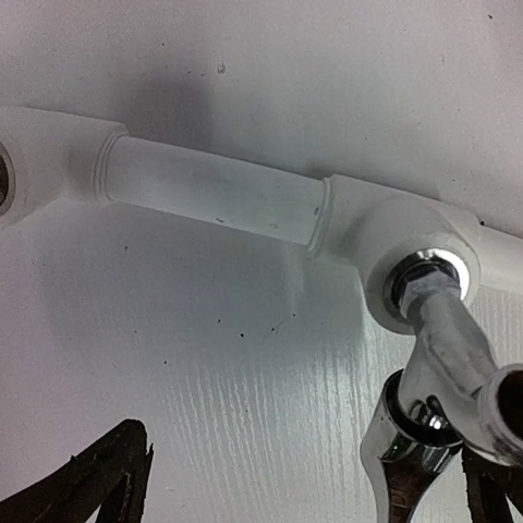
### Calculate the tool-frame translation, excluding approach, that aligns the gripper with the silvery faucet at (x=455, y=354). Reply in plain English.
3.2 centimeters to the right and 3.5 centimeters up, then it's aligned.

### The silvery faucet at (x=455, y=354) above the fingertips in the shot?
Yes.

